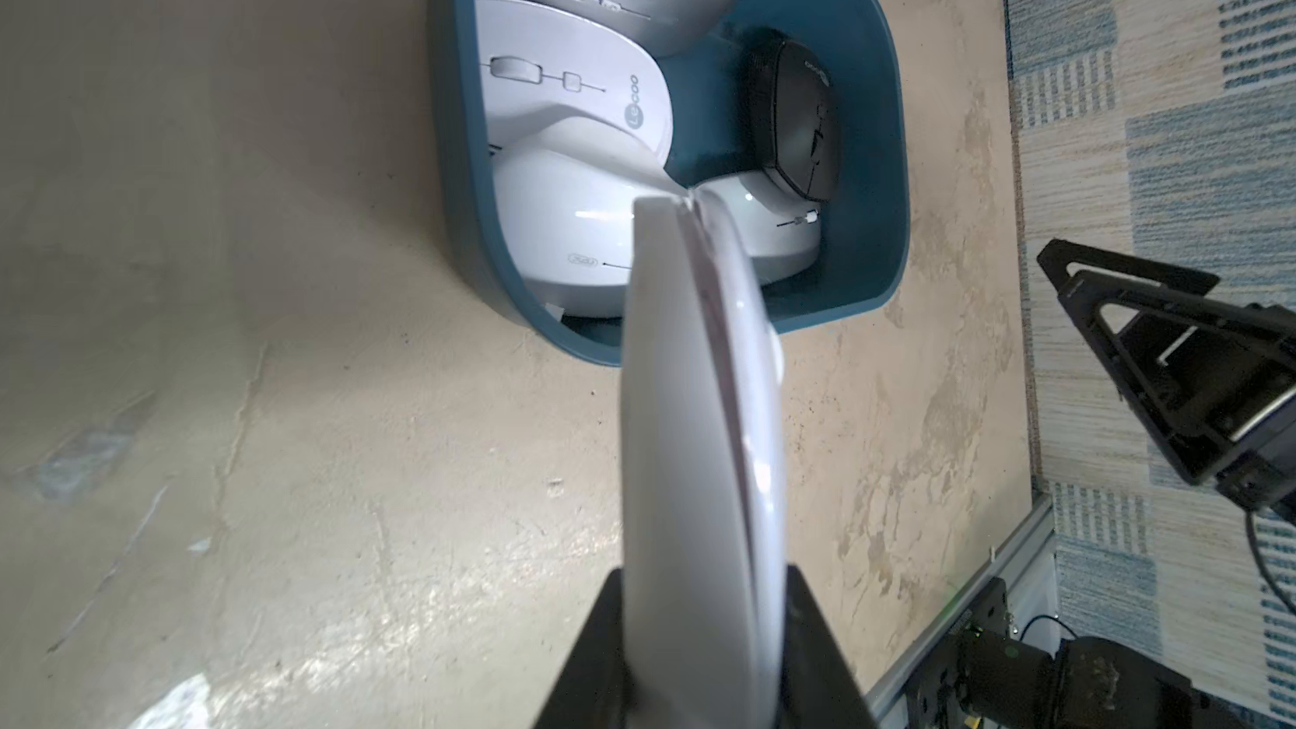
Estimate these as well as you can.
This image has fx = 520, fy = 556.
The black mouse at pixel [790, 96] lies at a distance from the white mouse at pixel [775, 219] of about 0.059 meters.
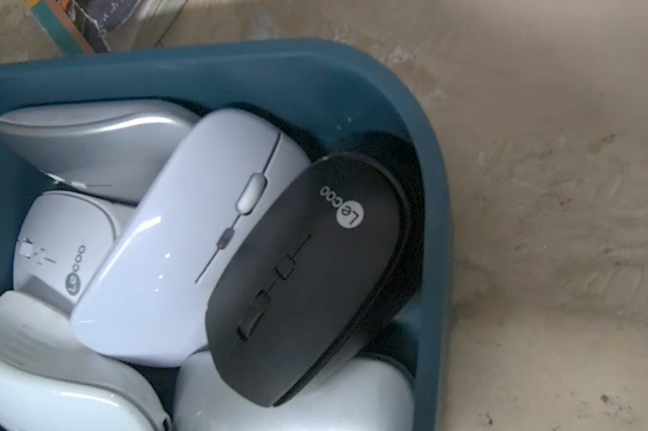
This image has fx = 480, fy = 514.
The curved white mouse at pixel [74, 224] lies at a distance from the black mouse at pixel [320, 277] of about 0.132 meters.
